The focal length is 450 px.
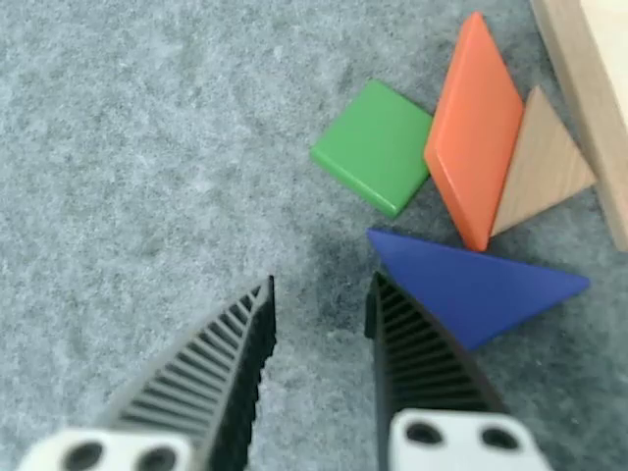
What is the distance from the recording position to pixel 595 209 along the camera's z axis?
0.13 meters

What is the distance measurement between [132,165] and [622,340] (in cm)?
16.6

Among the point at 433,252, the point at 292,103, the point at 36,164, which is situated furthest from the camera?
the point at 36,164

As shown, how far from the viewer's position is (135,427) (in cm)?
7.7

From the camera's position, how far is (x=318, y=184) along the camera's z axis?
0.15 meters

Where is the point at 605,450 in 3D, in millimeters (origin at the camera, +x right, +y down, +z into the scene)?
(82, 60, 120)

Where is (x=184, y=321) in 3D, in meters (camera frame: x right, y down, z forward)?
(-0.040, 0.031, 0.151)

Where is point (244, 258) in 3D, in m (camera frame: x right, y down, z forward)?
(-0.020, 0.009, 0.149)

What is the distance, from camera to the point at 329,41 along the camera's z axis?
0.15 meters

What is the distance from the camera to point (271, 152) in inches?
6.02

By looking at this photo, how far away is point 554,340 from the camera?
0.13 m

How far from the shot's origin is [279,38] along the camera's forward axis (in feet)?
0.52

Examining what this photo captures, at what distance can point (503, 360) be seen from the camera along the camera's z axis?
0.13 metres

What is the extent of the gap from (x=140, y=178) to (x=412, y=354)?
116 millimetres

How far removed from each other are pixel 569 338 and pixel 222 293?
10.5 cm

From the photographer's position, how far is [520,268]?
0.393 feet

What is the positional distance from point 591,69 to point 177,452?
0.14m

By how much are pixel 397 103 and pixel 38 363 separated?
0.15 metres

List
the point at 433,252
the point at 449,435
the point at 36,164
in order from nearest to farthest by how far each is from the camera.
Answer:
the point at 449,435, the point at 433,252, the point at 36,164

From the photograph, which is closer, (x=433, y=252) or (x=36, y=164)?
(x=433, y=252)

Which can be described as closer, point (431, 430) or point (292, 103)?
point (431, 430)

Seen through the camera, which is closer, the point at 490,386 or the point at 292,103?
the point at 490,386

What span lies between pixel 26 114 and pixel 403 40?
150 millimetres
